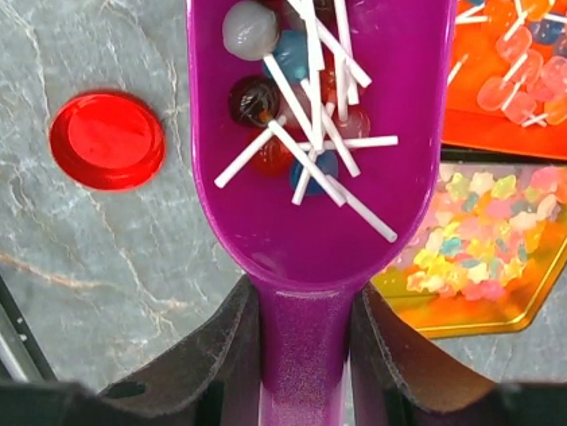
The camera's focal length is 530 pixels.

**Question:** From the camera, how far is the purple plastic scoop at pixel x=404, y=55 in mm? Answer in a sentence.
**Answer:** The picture puts the purple plastic scoop at pixel x=404, y=55 at a depth of 113mm.

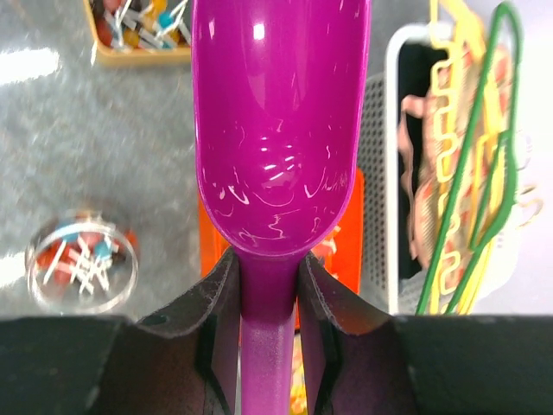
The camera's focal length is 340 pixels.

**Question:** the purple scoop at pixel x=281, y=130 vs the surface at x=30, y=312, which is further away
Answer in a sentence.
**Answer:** When the purple scoop at pixel x=281, y=130 and the surface at x=30, y=312 are compared by camera distance, the farther is the surface at x=30, y=312.

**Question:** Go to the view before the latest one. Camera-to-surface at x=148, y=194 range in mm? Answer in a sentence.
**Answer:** Along the camera's viewing axis, the surface at x=148, y=194 is 355mm out.

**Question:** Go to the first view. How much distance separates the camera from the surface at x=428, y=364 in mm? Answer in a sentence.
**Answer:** The depth of the surface at x=428, y=364 is 85mm.

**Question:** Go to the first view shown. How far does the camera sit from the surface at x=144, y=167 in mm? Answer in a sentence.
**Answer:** Looking through the camera, the surface at x=144, y=167 is about 335mm away.

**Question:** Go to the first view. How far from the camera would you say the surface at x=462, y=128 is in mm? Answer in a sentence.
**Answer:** The distance from the camera to the surface at x=462, y=128 is 321mm.

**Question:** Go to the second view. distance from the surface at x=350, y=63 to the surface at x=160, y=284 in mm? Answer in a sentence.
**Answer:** A string stretched from the surface at x=350, y=63 to the surface at x=160, y=284 would measure 319mm.

